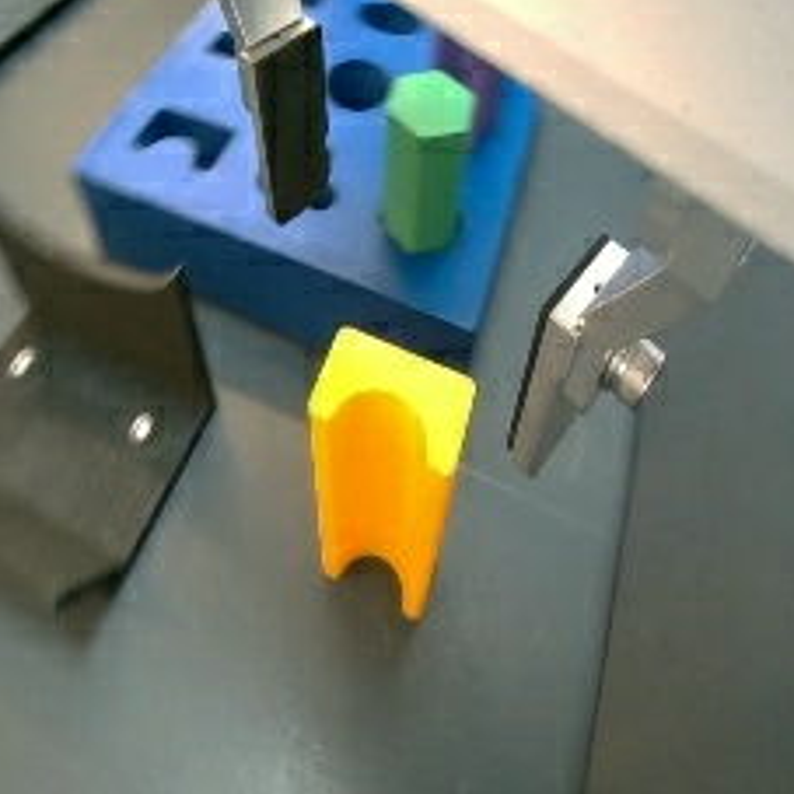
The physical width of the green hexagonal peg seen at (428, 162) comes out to 0.035 m.
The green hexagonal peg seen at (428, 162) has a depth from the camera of 0.240 m.
